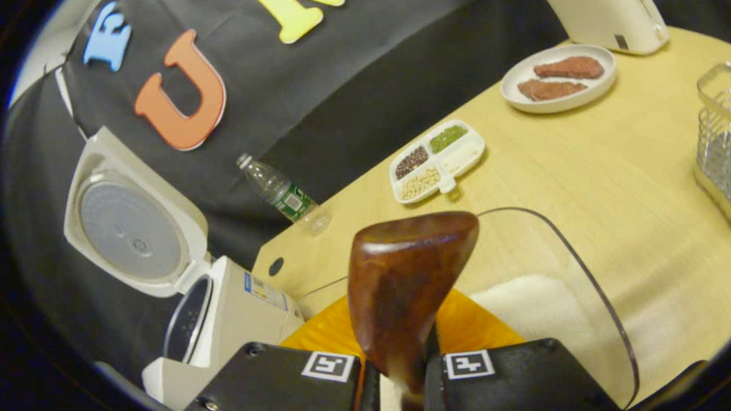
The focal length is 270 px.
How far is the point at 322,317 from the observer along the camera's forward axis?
0.363 feet

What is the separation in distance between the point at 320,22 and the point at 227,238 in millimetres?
719

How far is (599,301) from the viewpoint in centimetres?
12.3

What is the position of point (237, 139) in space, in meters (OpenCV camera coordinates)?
(-0.330, -0.176, 0.603)

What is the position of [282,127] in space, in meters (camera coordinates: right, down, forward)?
(-0.200, -0.203, 0.588)

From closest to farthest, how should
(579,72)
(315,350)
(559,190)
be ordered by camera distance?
(315,350)
(559,190)
(579,72)

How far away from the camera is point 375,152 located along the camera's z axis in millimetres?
617

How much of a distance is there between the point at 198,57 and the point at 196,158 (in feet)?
1.003

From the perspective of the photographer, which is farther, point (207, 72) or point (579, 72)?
point (207, 72)

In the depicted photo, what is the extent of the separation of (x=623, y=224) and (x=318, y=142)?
1.958 feet

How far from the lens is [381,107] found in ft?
1.829

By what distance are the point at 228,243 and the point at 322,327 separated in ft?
2.542

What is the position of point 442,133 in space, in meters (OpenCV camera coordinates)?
(0.137, -0.145, 0.451)

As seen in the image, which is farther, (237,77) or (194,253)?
(237,77)

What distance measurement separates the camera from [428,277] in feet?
0.204

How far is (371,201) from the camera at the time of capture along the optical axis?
0.482m

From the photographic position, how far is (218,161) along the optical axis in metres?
0.631

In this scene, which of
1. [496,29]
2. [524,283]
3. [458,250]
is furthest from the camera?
[496,29]

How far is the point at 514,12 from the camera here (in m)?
0.390

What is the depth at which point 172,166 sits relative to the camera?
0.623 meters

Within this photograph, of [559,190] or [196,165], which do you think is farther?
[196,165]

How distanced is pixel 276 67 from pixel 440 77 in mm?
378

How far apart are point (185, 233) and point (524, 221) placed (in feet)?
1.265
